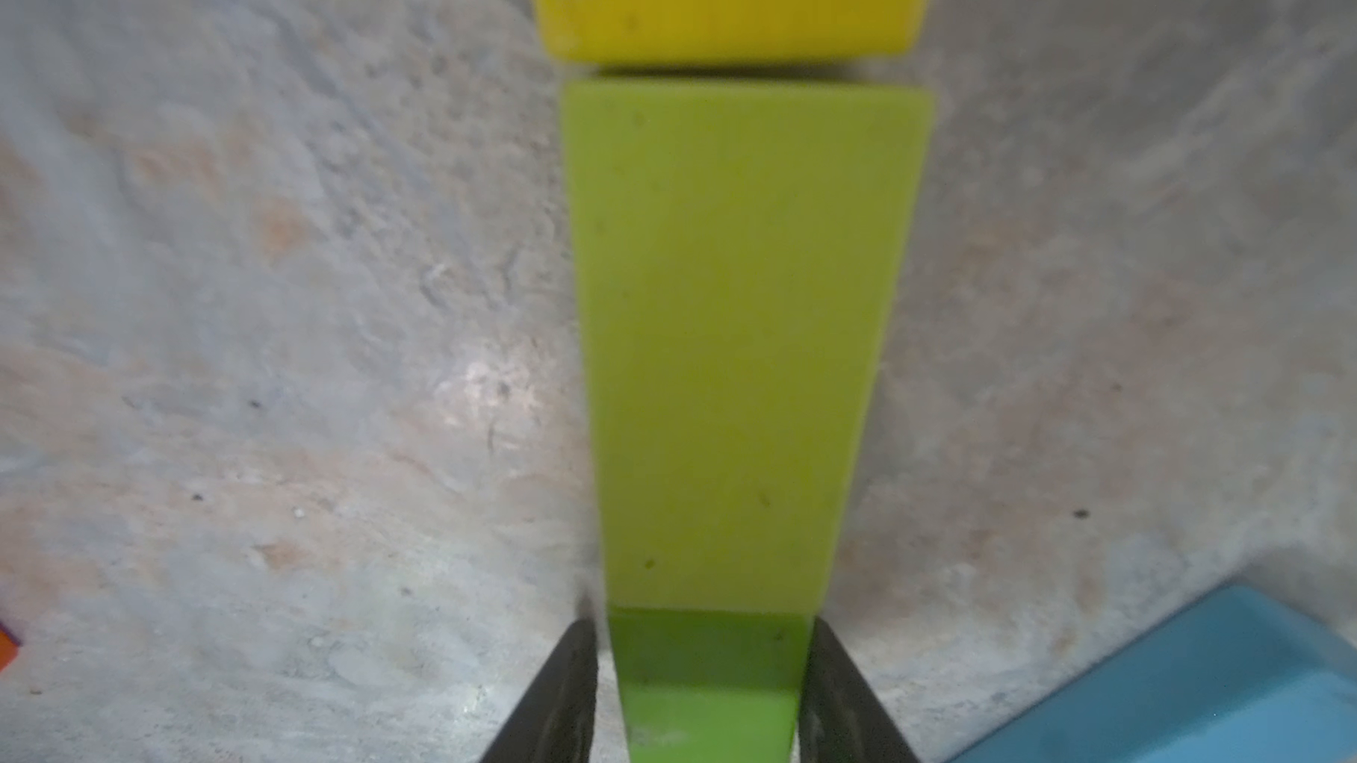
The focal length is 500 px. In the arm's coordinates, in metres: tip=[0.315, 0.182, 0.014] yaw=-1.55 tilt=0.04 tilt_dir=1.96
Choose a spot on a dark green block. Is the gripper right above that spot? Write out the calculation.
Dark green block: at (706, 696)
Where the gripper would land: (698, 642)
Offset right in the image ~ 0.001 m
Offset up in the image ~ 0.008 m (measured in the arm's xy plane; from this camera angle, the point appears below the landing spot)
Image right, in the arm's axes = (cos(yaw), sin(yaw)) = (cos(-1.55), sin(-1.55)) = (0.021, -1.000)
Image up, in the arm's axes = (-sin(yaw), cos(yaw)) = (1.000, 0.021)
Move = offset right * image right + offset up * image up = 0.001 * (0.021, -1.000) + 0.008 * (1.000, 0.021) = (0.008, -0.001) m
New position = tip + move = (0.315, 0.182) + (0.008, -0.001) = (0.323, 0.181) m
Distance to move = sqrt(0.008**2 + (-0.001)**2) = 0.008 m
Lined up (within 0.02 m)? 0.008 < 0.02, so yes
